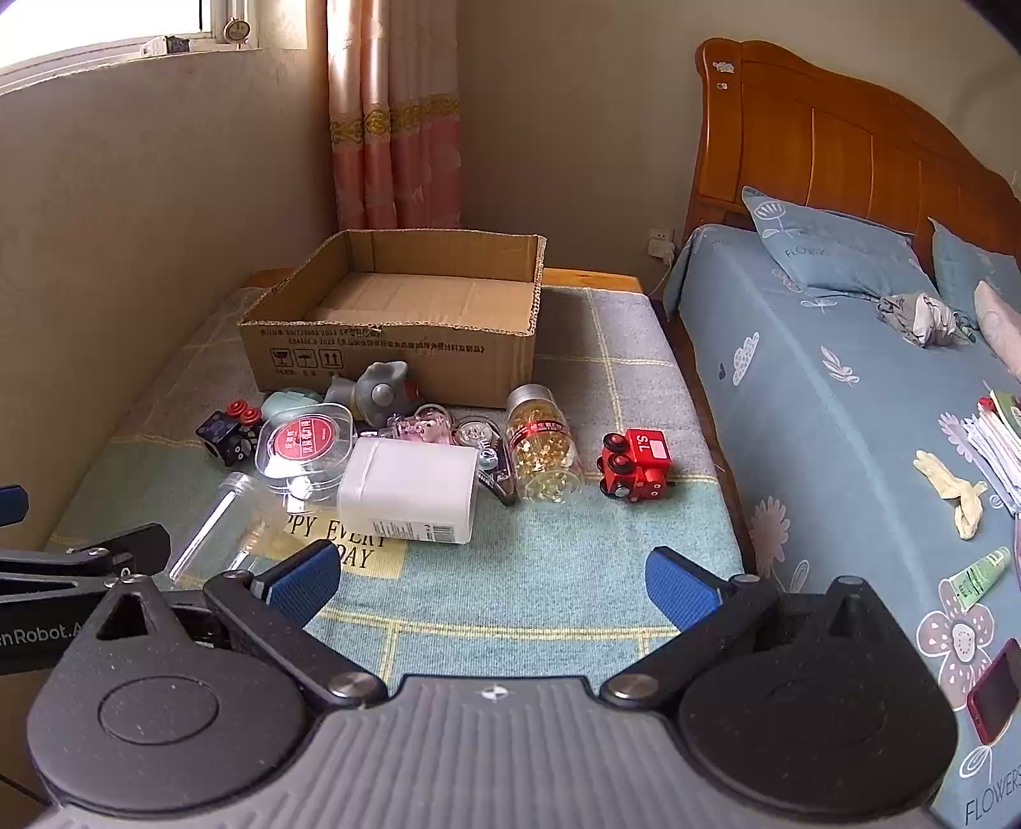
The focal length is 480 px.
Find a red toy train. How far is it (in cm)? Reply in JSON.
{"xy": [632, 462], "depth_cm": 32.3}
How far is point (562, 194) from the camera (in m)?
1.378
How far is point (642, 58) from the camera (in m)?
1.030
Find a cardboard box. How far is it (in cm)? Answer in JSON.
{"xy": [448, 303], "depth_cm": 51.2}
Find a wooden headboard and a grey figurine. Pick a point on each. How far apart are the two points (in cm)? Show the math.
Wooden headboard: pixel (789, 127), depth ~ 98.4 cm
Grey figurine: pixel (384, 393), depth ~ 34.8 cm
Gap across the image ~ 131.3 cm
Depth gap = 98.4 - 34.8 = 63.6 cm
Distance = sqrt(gap across the image**2 + depth gap**2) = sqrt(131.3**2 + 63.6**2) = 145.9 cm
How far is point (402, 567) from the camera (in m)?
0.291
